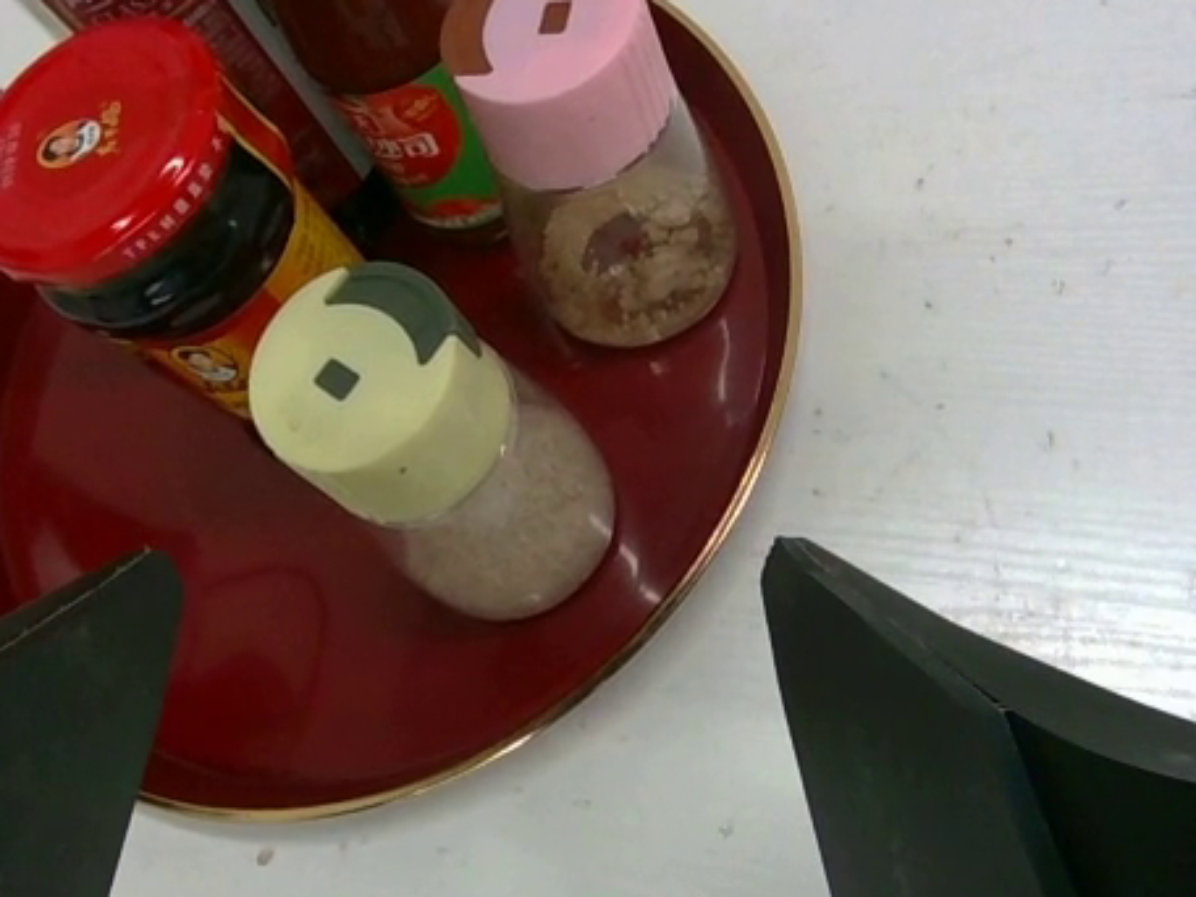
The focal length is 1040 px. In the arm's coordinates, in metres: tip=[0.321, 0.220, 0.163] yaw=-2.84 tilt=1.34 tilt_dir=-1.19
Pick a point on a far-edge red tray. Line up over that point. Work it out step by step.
Far-edge red tray: pixel (331, 693)
Spot straight below the gripper: (667, 730)
Error right in the picture ≈ -0.096 m
Error up in the picture ≈ 0.016 m
Picture right, in the arm's axes = (cos(yaw), sin(yaw)) = (cos(-2.84), sin(-2.84)) = (-0.955, -0.297)
Picture up, in the arm's axes = (-sin(yaw), cos(yaw)) = (0.297, -0.955)
Move = error right · picture right + error up · picture up = -0.096 · (-0.955, -0.297) + 0.016 · (0.297, -0.955) = (0.096, 0.013) m
Goal = tip + move = (0.321, 0.220) + (0.096, 0.013) = (0.417, 0.233) m
Distance to move = √(0.096² + 0.013²) = 0.097 m
Lined up before the move (within 0.02 m)? 0.097 ≥ 0.02, so no
